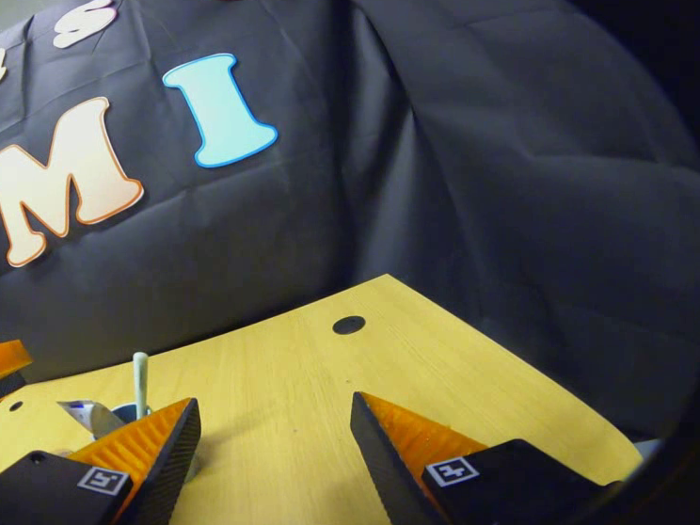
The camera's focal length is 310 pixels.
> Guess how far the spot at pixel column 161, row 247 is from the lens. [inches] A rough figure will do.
20
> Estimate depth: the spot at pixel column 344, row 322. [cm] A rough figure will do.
46
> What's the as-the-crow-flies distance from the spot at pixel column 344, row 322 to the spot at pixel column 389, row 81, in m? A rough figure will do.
0.60
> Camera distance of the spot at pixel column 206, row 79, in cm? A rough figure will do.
47
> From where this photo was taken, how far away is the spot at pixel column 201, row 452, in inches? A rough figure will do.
9
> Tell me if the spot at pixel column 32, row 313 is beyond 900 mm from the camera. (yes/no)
No
